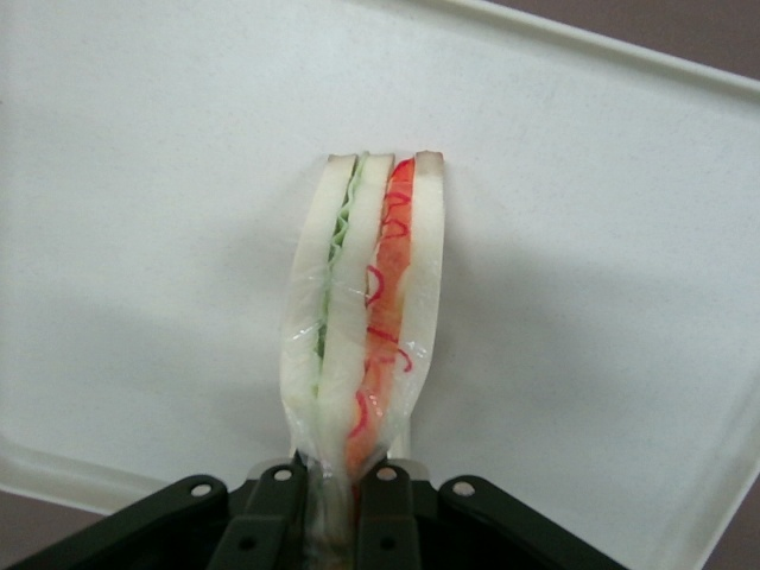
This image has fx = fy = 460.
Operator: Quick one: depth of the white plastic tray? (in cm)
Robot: Approximately 20.8 centimeters
